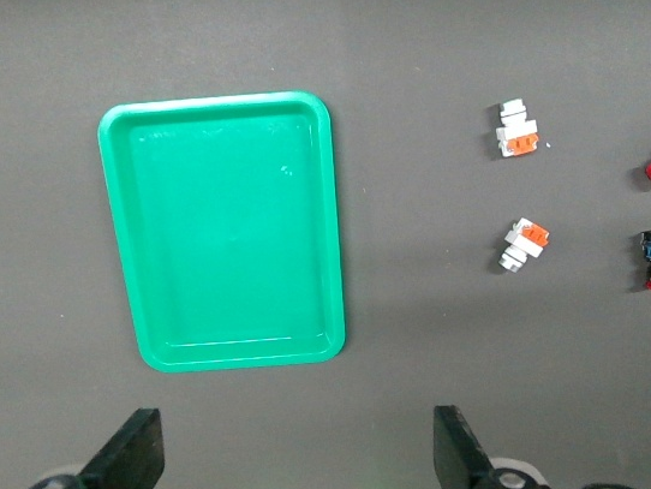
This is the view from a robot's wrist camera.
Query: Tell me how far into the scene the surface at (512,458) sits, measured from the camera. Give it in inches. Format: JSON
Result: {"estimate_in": 26.1}
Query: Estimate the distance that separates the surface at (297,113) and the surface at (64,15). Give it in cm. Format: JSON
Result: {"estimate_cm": 28.1}
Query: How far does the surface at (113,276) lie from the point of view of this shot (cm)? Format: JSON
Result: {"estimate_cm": 59.7}
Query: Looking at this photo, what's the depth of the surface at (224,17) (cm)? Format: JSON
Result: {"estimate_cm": 53.2}
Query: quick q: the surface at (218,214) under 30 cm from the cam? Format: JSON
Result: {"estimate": false}
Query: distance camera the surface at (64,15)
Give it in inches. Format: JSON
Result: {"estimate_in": 20.9}
